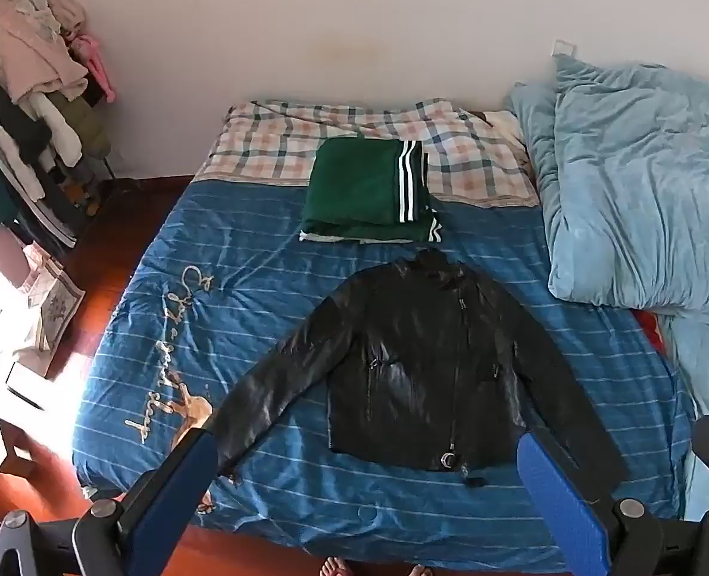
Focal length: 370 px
[request] The blue striped bedspread at [221, 306] or the spot at [121, 246]: which one is nearer the camera?
[reply] The blue striped bedspread at [221, 306]
[request] Which of the two, the light blue duvet or the spot at [359, 19], is further from the camera?
[reply] The spot at [359, 19]
[request] In this photo, does the spot at [99, 384] lie less than 70 in from the point the shot was taken from?
[reply] Yes
[request] Point to the checked pillow cover.
[reply] [274, 144]
[request] Where in the image can you see a black leather jacket?
[reply] [422, 370]
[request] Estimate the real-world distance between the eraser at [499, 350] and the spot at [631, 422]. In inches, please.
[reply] Not in this picture
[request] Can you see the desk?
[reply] No
[request] In this picture, how far from the camera is the spot at [591, 237] in inches?
[reply] 34.7 in
